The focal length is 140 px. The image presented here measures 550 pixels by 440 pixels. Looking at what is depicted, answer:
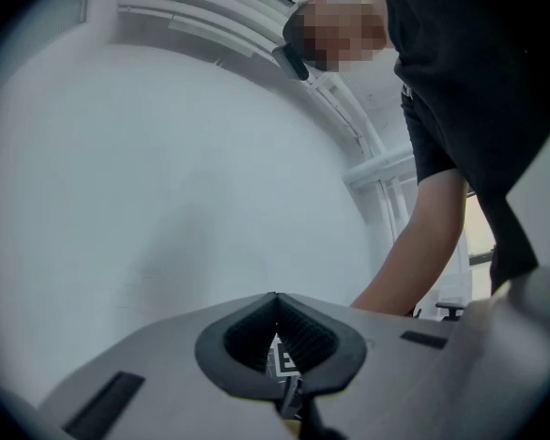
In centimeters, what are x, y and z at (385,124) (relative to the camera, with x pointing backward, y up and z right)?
(-145.5, 134.9, 152.6)

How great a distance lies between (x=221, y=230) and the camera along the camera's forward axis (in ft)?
2.03

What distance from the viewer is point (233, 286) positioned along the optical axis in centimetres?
58.5

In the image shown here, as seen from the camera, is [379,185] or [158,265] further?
[379,185]

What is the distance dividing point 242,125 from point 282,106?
675 millimetres

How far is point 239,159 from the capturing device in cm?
76.9

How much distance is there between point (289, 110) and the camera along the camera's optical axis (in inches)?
49.49

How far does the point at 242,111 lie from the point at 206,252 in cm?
98.4

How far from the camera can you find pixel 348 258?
1248mm

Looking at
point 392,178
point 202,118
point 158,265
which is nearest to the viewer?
point 158,265

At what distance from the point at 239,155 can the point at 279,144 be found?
39.1 cm

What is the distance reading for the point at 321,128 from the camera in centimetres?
160.5

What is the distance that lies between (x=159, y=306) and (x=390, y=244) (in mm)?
1941

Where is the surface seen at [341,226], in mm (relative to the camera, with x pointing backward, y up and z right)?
(-1282, -61, 636)

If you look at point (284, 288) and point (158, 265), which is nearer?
point (158, 265)

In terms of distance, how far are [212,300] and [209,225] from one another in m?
0.32

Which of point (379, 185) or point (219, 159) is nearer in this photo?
point (219, 159)

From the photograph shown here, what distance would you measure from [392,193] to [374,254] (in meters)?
0.82

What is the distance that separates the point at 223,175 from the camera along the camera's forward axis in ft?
2.25

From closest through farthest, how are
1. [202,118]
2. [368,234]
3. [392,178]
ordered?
[202,118] → [392,178] → [368,234]

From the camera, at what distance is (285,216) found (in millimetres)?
878

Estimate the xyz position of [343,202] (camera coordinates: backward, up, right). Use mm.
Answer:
(-1439, 197, 748)

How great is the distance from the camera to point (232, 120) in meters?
0.80
